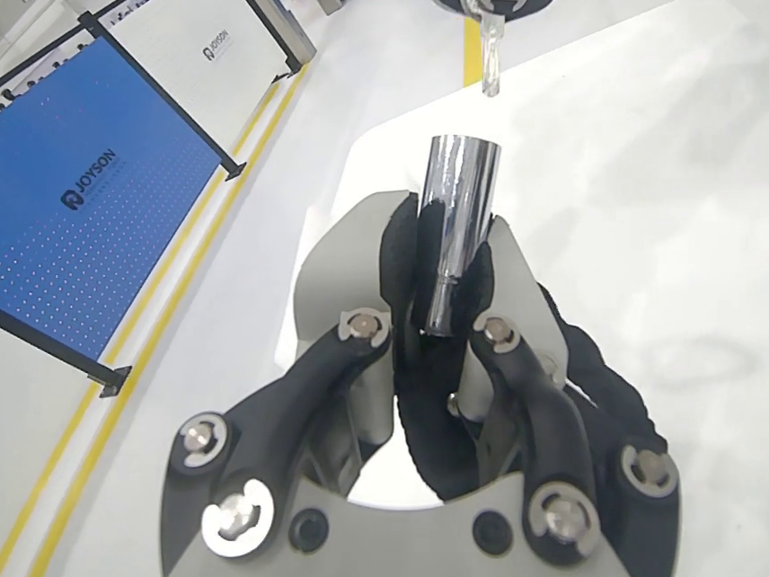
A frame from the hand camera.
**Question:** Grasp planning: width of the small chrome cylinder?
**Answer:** 1.7 centimeters.

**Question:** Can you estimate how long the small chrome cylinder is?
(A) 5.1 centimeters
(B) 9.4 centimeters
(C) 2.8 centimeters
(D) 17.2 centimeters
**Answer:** (A)

